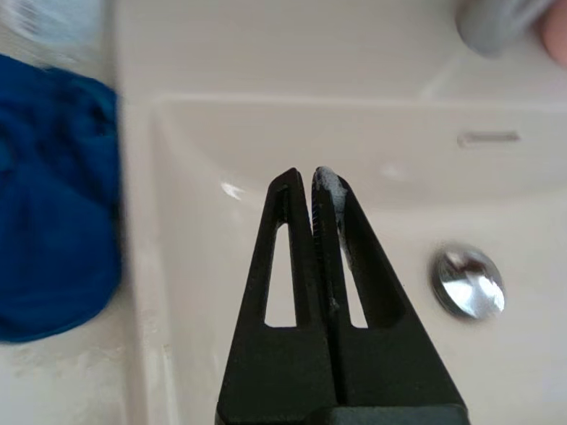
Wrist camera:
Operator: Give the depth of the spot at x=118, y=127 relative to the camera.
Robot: 283 millimeters
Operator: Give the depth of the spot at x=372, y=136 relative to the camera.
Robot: 376 millimeters
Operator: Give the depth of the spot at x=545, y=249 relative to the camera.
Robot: 477 millimeters
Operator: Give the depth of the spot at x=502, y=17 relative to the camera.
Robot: 376 millimeters
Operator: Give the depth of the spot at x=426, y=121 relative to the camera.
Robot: 382 millimeters
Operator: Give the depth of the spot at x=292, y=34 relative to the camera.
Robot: 353 millimeters
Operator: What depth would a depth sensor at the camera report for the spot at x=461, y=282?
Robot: 432 millimeters
